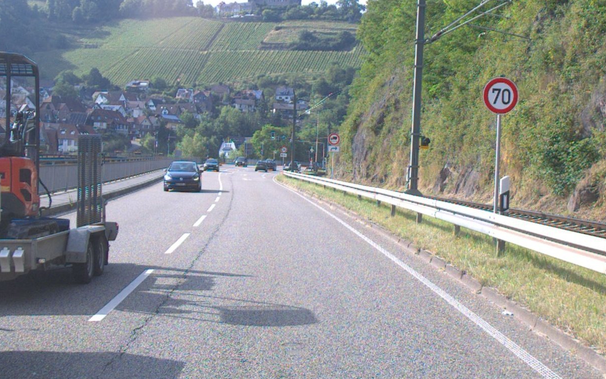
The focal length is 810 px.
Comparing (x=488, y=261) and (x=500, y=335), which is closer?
(x=500, y=335)

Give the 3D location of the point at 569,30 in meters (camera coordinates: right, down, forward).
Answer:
(12.04, -6.83, 36.44)

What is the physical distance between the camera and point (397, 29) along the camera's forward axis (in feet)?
248

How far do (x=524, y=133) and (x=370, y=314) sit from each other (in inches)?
1222

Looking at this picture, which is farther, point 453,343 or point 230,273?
point 230,273

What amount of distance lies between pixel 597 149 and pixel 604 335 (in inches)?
1025

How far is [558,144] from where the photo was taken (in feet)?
107

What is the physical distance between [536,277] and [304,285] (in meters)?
2.84

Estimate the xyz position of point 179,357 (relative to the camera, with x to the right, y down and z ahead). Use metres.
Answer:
(-0.97, 1.26, 6.47)

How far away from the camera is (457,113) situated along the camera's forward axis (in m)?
49.6

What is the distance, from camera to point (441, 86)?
178ft

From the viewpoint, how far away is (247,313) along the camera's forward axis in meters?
8.46

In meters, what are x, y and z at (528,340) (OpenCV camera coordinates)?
(1.96, 1.25, 7.10)

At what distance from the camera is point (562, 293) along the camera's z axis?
7968 millimetres

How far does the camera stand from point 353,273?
11395 millimetres

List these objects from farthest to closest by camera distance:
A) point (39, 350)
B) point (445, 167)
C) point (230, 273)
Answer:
point (445, 167) > point (230, 273) > point (39, 350)

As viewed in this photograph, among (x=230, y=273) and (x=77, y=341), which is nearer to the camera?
(x=77, y=341)

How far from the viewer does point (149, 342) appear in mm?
6939

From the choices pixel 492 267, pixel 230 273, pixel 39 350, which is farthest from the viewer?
pixel 230 273

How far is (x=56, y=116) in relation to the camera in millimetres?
11494

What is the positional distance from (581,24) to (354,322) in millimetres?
31027

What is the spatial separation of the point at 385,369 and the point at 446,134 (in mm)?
44643

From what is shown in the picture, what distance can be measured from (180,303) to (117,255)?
368cm
